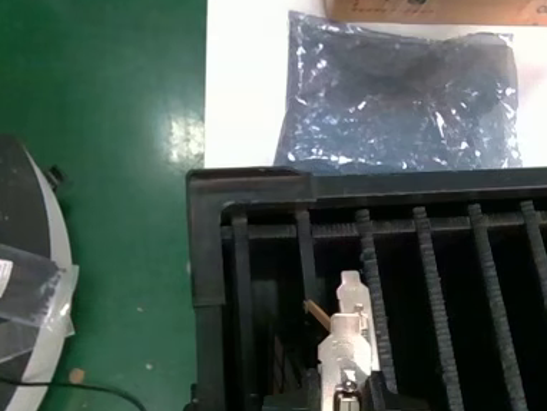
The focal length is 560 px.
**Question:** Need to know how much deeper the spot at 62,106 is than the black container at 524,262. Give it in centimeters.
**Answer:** 86.2

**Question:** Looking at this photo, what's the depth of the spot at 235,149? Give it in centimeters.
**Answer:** 50.7

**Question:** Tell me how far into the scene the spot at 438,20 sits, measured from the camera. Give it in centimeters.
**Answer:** 56.9

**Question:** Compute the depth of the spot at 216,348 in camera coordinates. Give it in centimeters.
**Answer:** 30.1

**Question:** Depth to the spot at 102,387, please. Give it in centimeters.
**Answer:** 104.1

